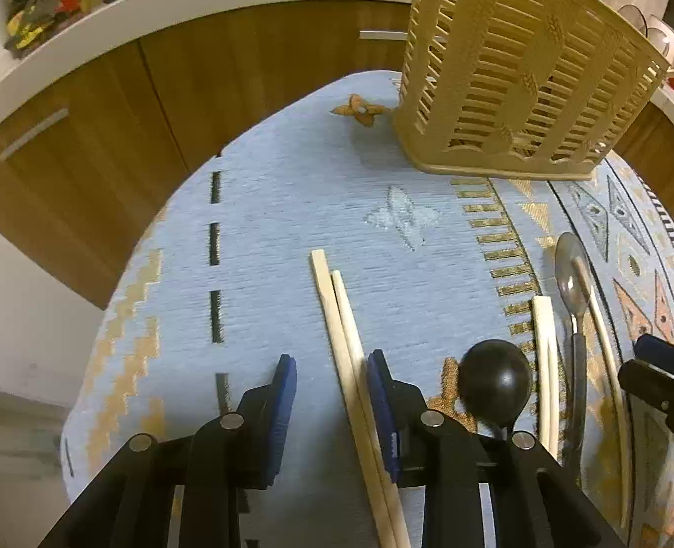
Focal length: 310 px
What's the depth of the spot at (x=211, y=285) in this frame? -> roughly 14.5cm
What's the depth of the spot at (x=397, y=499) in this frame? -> roughly 10.4cm
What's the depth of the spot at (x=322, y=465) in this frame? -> roughly 11.2cm
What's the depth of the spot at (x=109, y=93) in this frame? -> roughly 22.2cm
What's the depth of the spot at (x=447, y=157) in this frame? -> roughly 17.1cm
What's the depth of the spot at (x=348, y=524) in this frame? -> roughly 9.9cm
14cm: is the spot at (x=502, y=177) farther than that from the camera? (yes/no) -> yes
